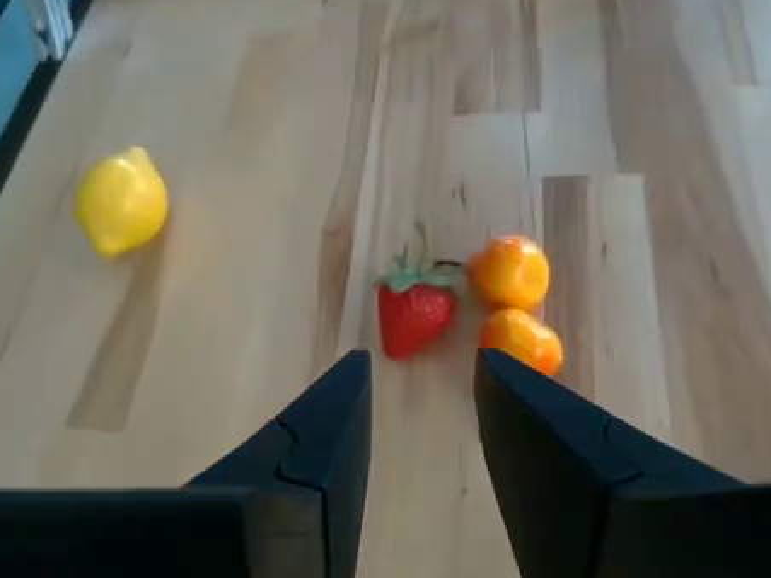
In reality, the lemon at pixel (123,203) is 2 inches wide.
Comparing the strawberry at pixel (415,314) with the lemon at pixel (123,203), the nearer to the camera is the strawberry.
